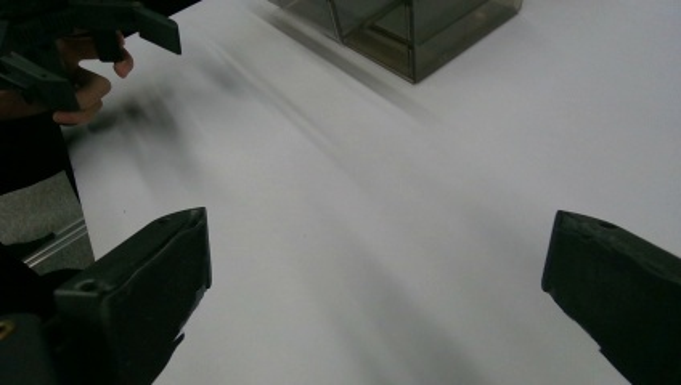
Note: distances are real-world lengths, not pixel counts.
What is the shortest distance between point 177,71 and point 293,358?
341 millimetres

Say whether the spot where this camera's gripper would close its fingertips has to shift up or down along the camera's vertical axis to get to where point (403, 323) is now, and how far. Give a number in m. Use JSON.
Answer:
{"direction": "down", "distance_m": 0.063}

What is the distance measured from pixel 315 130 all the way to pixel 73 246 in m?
1.259

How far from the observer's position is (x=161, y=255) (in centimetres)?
6.9

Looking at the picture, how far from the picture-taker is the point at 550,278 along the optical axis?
86 millimetres

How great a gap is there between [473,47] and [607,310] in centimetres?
28.6

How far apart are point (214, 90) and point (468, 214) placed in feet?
0.898

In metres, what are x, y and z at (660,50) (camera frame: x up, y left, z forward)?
(0.104, -0.236, 0.255)

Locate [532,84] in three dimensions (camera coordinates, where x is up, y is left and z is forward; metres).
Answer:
(0.082, -0.147, 0.264)

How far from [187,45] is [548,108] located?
39.3 cm

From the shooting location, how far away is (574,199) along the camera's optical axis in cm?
20.3

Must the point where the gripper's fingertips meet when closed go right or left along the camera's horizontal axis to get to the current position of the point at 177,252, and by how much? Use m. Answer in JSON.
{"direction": "left", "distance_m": 0.043}

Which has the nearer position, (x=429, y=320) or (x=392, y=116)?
(x=429, y=320)

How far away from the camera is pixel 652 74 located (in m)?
0.245

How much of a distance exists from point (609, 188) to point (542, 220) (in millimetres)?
45

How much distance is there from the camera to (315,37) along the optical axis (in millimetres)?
370

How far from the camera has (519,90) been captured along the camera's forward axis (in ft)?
0.860

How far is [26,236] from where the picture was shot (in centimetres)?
124.9

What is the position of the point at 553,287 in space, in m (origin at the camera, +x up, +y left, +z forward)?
(-0.024, -0.052, 0.085)

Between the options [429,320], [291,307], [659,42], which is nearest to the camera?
[429,320]

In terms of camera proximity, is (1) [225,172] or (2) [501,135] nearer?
(2) [501,135]

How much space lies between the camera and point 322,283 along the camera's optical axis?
8.24 inches

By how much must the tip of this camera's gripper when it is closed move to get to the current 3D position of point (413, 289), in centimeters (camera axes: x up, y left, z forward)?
(-4.8, -3.2, 8.3)

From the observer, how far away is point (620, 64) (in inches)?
10.09

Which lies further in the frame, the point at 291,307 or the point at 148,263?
the point at 291,307

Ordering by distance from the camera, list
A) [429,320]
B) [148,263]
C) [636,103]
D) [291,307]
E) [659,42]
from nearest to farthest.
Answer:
[148,263]
[429,320]
[291,307]
[636,103]
[659,42]

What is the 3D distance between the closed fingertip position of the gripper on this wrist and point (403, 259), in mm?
104
